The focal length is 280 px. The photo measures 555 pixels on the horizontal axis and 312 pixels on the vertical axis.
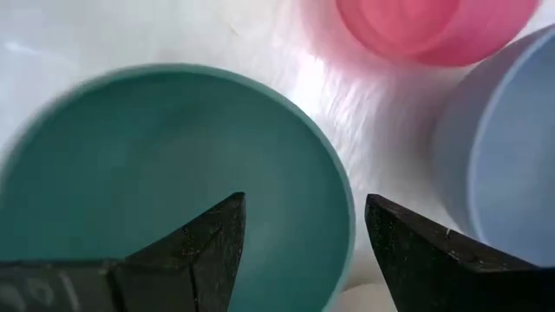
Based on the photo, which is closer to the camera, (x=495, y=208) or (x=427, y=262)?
(x=427, y=262)

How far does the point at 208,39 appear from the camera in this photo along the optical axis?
0.17 m

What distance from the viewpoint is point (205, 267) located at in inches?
2.59

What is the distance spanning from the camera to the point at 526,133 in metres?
0.19

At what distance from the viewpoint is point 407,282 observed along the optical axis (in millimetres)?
78

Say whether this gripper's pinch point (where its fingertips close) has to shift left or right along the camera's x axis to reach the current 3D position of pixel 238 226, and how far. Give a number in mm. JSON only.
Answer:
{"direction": "left", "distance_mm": 24}

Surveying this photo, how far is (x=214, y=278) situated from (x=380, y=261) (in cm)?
5.5

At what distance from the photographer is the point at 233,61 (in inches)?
6.94

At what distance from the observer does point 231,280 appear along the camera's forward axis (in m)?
0.09

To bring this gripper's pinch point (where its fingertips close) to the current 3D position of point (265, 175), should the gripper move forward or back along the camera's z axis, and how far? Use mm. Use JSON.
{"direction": "forward", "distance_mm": 71}

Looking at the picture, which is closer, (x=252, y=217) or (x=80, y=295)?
(x=80, y=295)

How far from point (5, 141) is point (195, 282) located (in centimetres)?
18.5

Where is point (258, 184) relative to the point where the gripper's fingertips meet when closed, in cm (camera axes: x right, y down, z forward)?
(-2.4, -0.1, 7.3)

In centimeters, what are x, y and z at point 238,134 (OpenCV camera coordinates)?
(-2.5, -1.4, 17.1)

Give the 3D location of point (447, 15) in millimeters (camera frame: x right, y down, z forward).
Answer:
(113, -96, 187)

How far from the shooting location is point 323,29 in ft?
0.59

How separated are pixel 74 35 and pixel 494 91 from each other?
22.7cm

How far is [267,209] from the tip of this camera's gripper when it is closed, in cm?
7.8

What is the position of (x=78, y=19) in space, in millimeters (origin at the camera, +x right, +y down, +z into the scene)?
(-115, -79, 158)

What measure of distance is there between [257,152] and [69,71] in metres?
0.12

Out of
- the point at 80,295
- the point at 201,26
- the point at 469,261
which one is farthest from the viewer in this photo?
the point at 201,26

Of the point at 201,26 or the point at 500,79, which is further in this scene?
the point at 201,26

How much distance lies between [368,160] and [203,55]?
134mm

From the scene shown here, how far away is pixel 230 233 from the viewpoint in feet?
0.28

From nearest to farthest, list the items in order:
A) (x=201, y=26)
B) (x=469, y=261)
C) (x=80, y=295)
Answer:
1. (x=80, y=295)
2. (x=469, y=261)
3. (x=201, y=26)

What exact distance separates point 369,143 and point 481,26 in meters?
0.10

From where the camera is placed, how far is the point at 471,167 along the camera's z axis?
0.452 feet
